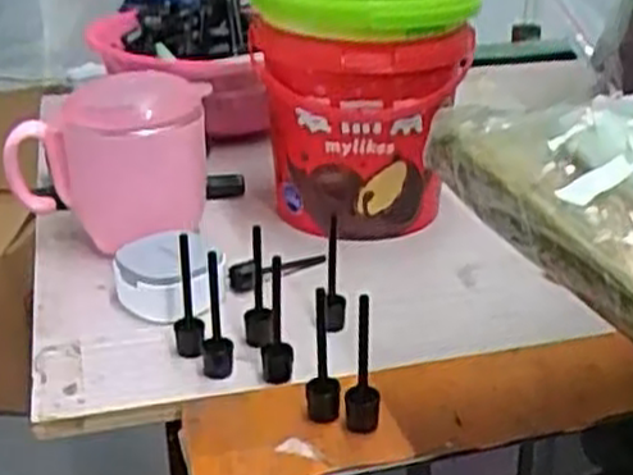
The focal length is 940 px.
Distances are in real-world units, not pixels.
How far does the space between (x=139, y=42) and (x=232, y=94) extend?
114 mm

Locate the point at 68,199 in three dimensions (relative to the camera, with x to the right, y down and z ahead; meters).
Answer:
(-0.154, -0.024, 0.589)

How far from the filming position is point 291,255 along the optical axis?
0.538m

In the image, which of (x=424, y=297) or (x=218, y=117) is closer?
(x=424, y=297)

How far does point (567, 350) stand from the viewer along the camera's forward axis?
448mm

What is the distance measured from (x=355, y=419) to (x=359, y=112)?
0.642 ft

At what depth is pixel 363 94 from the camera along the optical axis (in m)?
0.518

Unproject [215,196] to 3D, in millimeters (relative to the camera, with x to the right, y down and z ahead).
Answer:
(-67, -27, 627)

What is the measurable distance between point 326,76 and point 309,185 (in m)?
0.073

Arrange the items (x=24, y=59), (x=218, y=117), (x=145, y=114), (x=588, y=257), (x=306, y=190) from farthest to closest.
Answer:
(x=24, y=59)
(x=218, y=117)
(x=306, y=190)
(x=145, y=114)
(x=588, y=257)

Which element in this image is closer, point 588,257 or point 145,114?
point 588,257

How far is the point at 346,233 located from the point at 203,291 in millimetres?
110

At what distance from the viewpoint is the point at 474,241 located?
22.13 inches

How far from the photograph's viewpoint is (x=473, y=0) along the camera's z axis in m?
0.531

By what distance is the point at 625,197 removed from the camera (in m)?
0.280

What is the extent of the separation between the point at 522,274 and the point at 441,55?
0.133 meters

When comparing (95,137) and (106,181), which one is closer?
(95,137)

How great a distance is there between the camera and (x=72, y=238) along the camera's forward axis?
566 millimetres

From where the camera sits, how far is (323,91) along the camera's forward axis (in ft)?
1.734

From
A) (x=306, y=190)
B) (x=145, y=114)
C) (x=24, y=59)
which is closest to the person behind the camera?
(x=145, y=114)

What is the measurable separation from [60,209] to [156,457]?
882 millimetres

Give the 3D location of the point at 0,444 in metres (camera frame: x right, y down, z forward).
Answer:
(-0.484, 0.319, 1.463)

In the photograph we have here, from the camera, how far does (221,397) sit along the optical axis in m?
0.429
